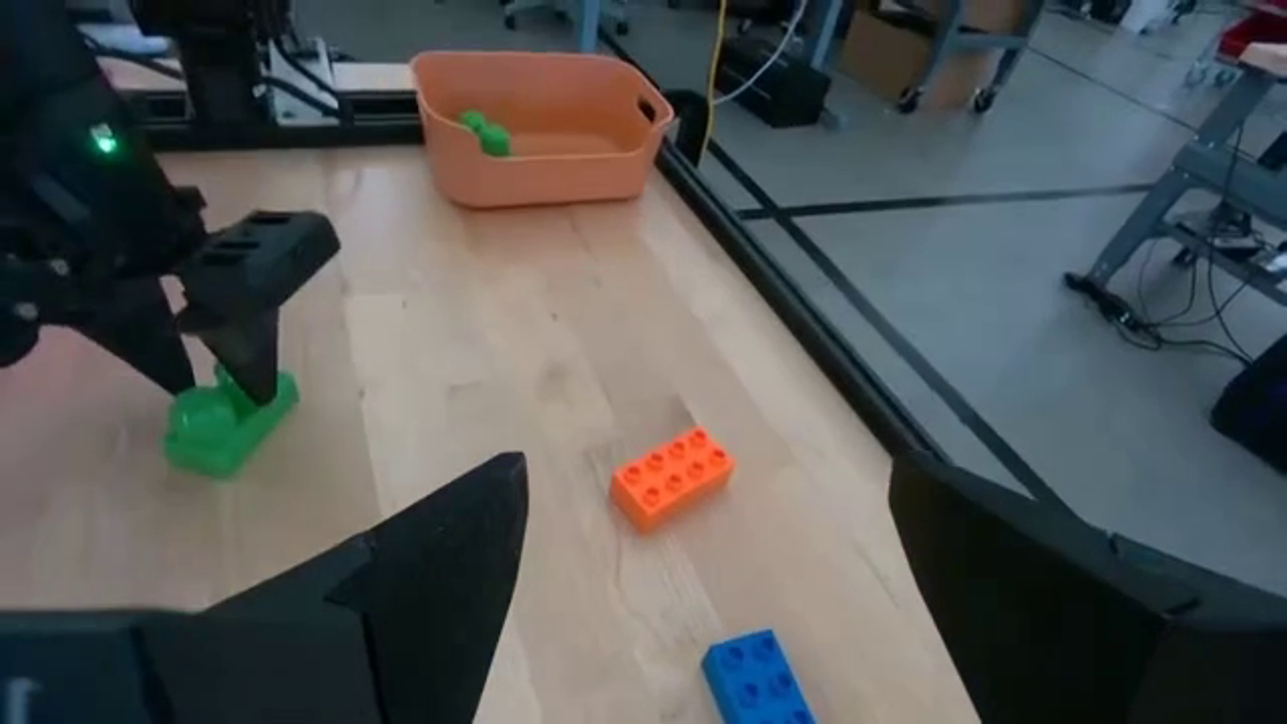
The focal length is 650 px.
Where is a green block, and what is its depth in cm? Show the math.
Pixel: (222, 429)
Edge pixels: (195, 388), (259, 443)
Size in the image = √((259 − 195)² + (443 − 388)²) = 84 px
Physical size ≈ 4.0 cm
Distance from the camera = focal length × physical size ÷ size in the image = 650 × 4.0 ÷ 84 = 31.0 cm
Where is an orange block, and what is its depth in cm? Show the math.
Pixel: (664, 481)
Edge pixels: (620, 507), (720, 447)
Size in the image = √((720 − 620)² + (507 − 447)²) = 117 px
Physical size ≈ 6.4 cm
Distance from the camera = focal length × physical size ÷ size in the image = 650 × 6.4 ÷ 117 = 35.6 cm
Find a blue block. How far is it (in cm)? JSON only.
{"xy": [745, 664], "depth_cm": 27.9}
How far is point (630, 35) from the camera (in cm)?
317.8
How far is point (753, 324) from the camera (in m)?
0.480
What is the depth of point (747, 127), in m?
2.792
